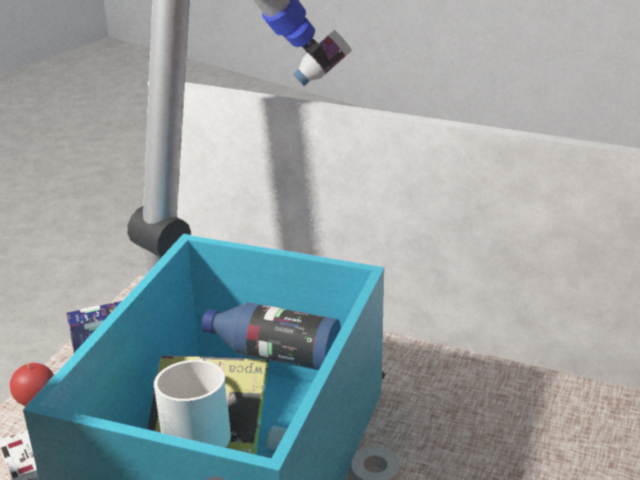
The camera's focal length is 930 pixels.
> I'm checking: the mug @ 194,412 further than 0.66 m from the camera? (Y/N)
Y
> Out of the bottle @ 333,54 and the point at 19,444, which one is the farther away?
the bottle @ 333,54
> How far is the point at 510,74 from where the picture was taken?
3.93 m
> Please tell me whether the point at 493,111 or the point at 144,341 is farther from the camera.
the point at 493,111
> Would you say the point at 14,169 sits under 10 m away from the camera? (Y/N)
Y
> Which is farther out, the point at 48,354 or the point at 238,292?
the point at 48,354
